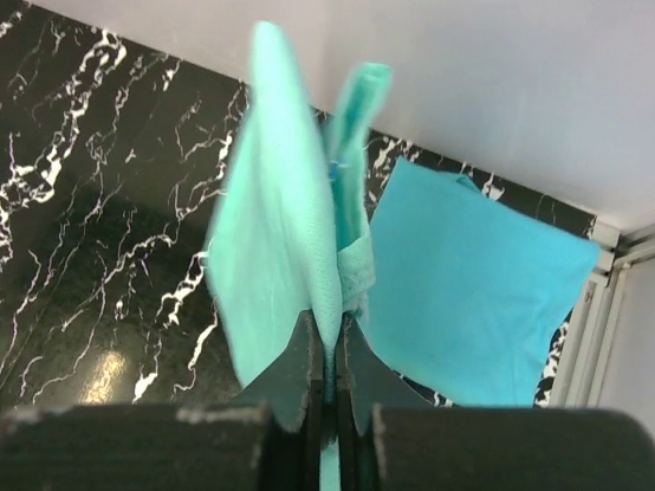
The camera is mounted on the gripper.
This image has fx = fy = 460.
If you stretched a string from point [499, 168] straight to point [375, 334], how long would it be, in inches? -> approx. 9.0 inches
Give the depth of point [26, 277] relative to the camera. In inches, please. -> approx. 18.7 inches
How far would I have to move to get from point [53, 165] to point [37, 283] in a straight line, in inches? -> approx. 5.1 inches
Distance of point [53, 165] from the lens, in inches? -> approx. 19.9 inches
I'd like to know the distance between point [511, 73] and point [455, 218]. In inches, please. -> approx. 6.1 inches
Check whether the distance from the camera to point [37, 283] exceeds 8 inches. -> yes
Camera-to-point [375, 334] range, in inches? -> approx. 17.4 inches
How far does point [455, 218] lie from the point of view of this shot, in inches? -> approx. 18.9 inches
